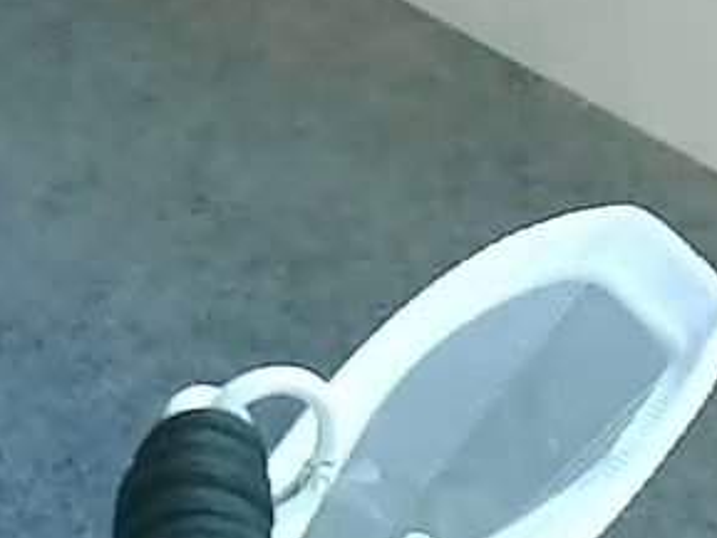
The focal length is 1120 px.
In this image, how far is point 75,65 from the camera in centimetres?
52.8

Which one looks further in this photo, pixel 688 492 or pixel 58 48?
pixel 58 48

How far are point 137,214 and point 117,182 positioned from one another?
0.021 metres

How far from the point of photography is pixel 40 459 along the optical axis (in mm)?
382

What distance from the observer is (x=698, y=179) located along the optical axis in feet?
1.755

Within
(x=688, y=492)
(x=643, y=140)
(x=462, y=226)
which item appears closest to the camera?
(x=688, y=492)

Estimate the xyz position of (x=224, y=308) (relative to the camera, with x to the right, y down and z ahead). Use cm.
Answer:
(-5.3, 1.6, 44.2)

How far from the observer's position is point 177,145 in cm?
50.1

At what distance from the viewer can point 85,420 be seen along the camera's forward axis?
0.396 metres

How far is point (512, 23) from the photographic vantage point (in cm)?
57.7

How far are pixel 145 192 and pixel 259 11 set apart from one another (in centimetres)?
14.2

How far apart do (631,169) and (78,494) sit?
29.8 cm

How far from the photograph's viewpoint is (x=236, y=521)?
116mm

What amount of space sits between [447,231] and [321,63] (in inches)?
4.69

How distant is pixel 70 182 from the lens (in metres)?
0.477

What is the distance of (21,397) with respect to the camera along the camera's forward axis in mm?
398

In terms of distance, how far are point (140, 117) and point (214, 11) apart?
0.088 meters

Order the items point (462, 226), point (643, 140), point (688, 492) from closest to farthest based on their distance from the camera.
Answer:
point (688, 492) → point (462, 226) → point (643, 140)

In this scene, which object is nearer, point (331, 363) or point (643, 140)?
point (331, 363)

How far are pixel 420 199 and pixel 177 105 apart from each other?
121mm

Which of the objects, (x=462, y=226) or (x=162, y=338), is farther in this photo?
(x=462, y=226)

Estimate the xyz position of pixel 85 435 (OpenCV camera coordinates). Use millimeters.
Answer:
(-98, 59, 392)

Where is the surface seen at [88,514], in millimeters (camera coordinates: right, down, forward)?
(-92, 84, 371)
